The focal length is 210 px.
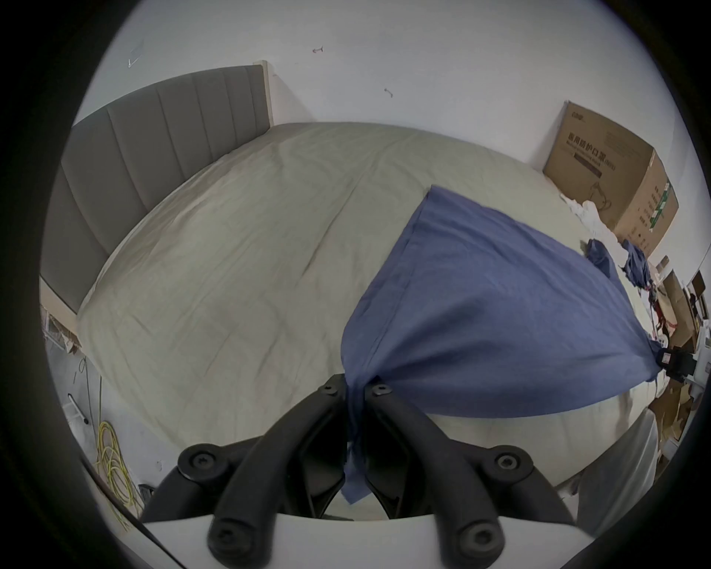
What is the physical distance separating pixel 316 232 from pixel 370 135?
1.882ft

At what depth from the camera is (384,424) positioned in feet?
0.220

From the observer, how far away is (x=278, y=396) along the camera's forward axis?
15.4 centimetres

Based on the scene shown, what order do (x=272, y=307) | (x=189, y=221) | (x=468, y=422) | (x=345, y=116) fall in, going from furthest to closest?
1. (x=345, y=116)
2. (x=189, y=221)
3. (x=272, y=307)
4. (x=468, y=422)

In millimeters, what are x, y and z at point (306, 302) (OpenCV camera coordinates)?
(-51, 17, 213)

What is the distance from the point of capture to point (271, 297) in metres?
0.214

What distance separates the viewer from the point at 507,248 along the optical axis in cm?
26.1

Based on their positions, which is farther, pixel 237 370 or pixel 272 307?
pixel 272 307

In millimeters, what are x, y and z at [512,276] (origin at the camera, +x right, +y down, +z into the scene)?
(208, -12, 230)

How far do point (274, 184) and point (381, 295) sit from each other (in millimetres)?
325

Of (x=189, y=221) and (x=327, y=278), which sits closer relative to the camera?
(x=327, y=278)

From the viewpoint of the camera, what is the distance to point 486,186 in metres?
0.430

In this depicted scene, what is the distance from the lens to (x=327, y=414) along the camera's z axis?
7.1 cm

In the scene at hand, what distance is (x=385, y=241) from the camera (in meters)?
0.273

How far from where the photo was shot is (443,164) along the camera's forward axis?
1.587 feet

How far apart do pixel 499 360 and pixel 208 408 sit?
0.274 metres

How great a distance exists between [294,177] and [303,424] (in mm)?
439

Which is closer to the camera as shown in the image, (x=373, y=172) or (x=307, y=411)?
(x=307, y=411)

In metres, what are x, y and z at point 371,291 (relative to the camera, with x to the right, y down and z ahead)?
(0.017, 0.006, 0.220)

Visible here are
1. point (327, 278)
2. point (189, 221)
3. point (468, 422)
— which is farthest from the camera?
point (189, 221)

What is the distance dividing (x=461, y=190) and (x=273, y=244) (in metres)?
0.395

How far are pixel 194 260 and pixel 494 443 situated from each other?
1.365 feet

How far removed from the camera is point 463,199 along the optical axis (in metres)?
0.343
